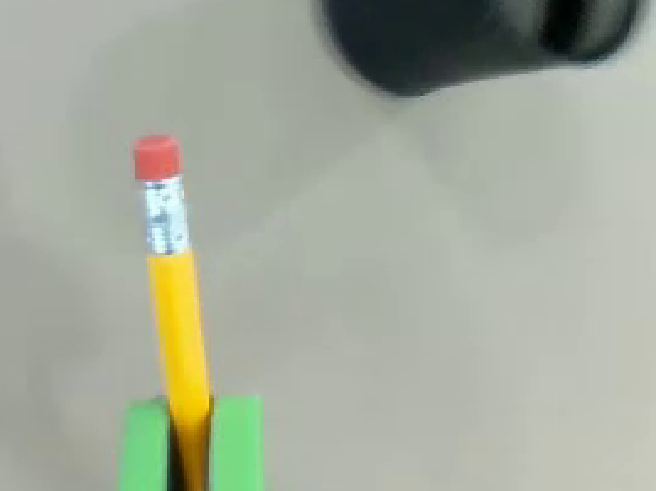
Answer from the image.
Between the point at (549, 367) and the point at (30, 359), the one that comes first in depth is the point at (30, 359).
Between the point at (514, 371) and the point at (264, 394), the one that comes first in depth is the point at (264, 394).
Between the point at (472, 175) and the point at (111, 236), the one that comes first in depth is the point at (111, 236).
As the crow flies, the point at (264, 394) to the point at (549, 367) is 15 centimeters.
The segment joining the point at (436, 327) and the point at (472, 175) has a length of 7 centimeters.
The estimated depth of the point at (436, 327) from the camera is 38 centimeters.
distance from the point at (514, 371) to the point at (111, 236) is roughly 20 centimeters
